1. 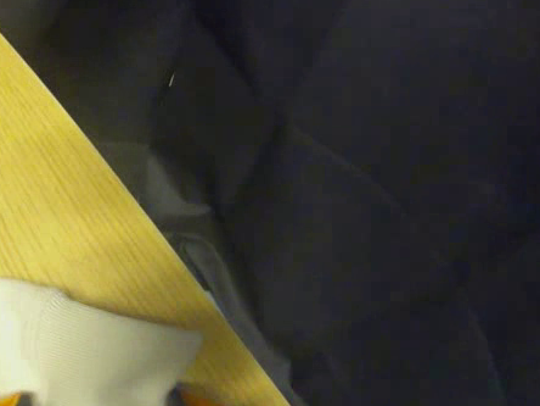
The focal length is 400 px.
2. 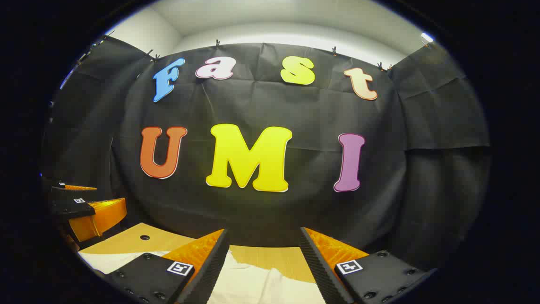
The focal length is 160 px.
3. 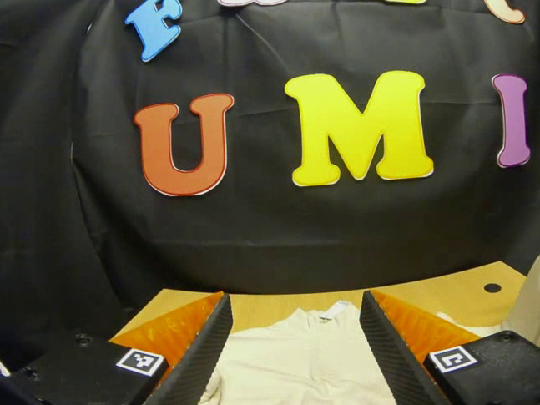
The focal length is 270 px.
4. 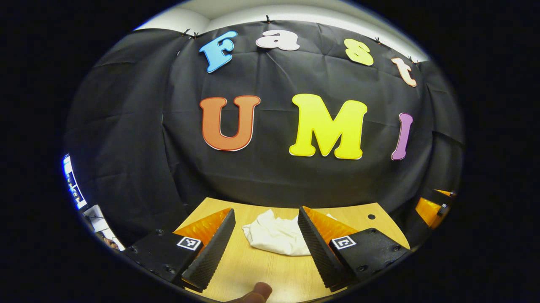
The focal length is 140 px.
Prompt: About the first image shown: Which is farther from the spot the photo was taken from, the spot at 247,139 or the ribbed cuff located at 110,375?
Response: The spot at 247,139

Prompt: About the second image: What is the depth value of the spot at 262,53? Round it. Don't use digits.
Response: Seventy-eight centimetres

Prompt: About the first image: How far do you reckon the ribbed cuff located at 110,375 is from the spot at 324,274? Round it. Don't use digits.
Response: Forty-five centimetres

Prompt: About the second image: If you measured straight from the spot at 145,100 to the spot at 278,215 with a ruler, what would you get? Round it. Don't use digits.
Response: One hundred six centimetres

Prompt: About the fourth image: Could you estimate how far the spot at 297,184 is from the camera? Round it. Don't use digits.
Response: Forty-five centimetres

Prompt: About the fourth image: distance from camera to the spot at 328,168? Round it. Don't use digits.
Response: Forty-three centimetres

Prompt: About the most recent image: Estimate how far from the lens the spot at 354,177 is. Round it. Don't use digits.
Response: Forty-two centimetres

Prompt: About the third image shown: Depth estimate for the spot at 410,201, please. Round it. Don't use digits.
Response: Fifty-five centimetres

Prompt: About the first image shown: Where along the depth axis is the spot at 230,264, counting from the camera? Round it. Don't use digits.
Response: Seventy-six centimetres

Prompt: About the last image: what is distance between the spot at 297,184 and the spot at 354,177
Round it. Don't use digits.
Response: Twenty-two centimetres

